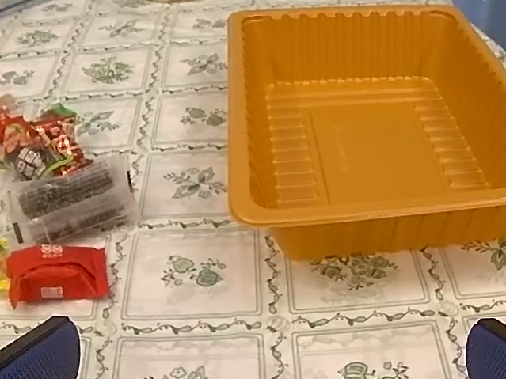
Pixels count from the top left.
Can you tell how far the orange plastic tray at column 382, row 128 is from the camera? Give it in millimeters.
~486 mm
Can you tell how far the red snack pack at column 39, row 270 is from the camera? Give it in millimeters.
~342 mm
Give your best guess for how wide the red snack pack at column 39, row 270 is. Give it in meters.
~0.034 m
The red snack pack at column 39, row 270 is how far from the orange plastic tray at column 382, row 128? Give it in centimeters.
~29.2 cm
